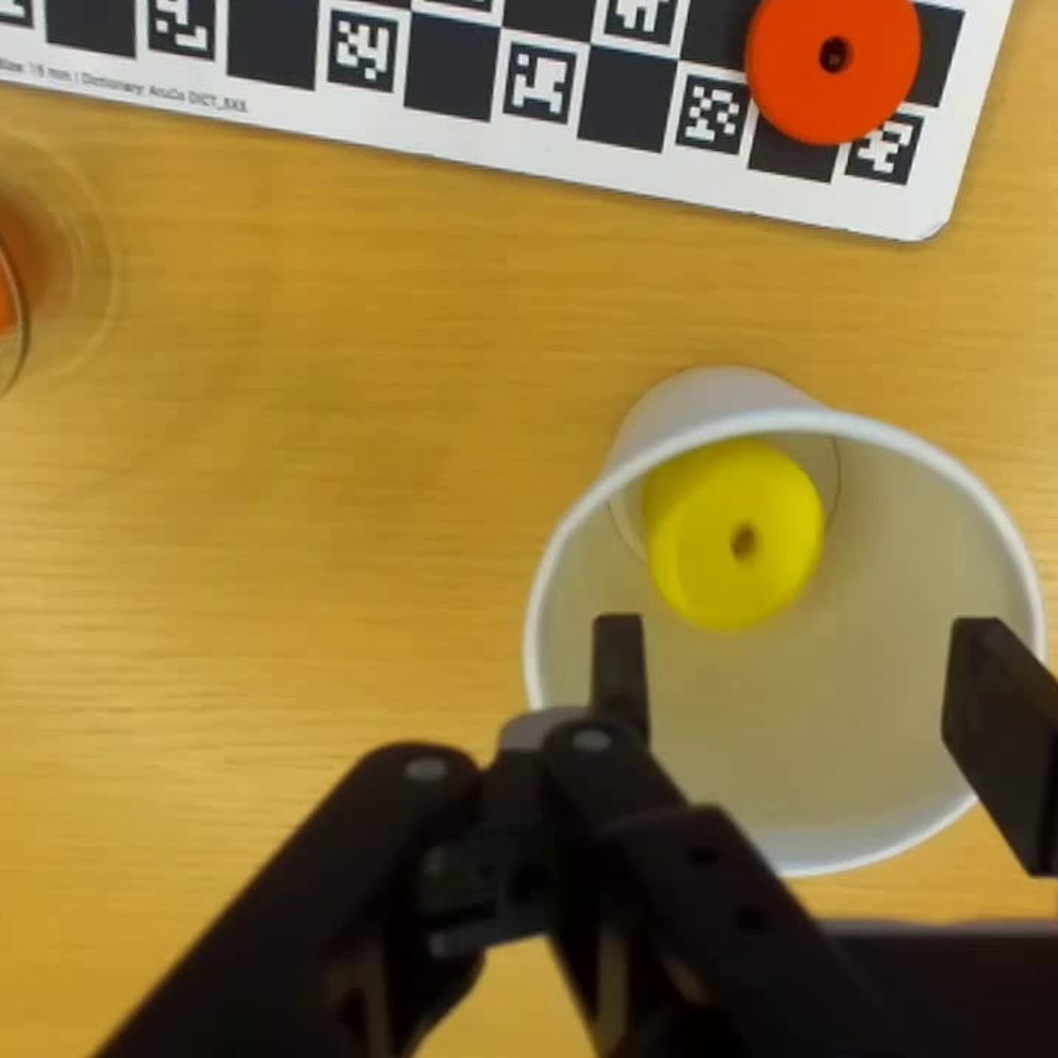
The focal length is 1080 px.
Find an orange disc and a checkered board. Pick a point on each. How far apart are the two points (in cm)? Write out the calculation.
Orange disc: pixel (832, 49), depth ≈ 23.8 cm
Checkered board: pixel (572, 90), depth ≈ 24.4 cm
Difference across the image ≈ 5.8 cm
Depth difference = 24.4 - 23.8 = 0.6 cm
Distance = √(difference across the image² + depth difference²) = √(5.8² + 0.6²) = 5.8 cm
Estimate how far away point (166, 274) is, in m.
0.266
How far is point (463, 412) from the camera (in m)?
0.279
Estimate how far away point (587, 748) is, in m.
0.123
